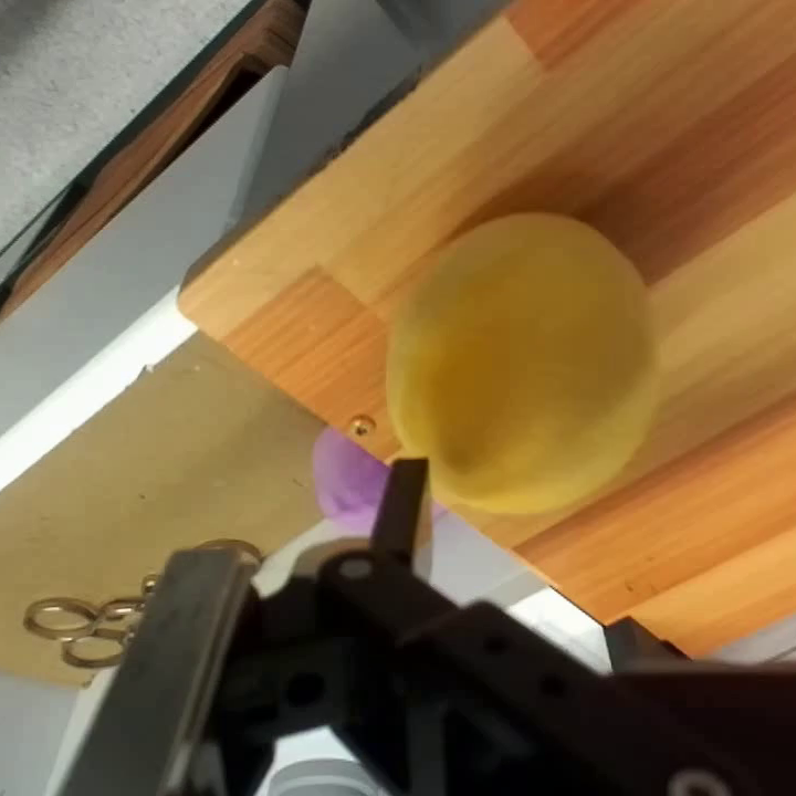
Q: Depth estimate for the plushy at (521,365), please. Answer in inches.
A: 6.5 inches.
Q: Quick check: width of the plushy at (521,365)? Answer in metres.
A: 0.060 metres.
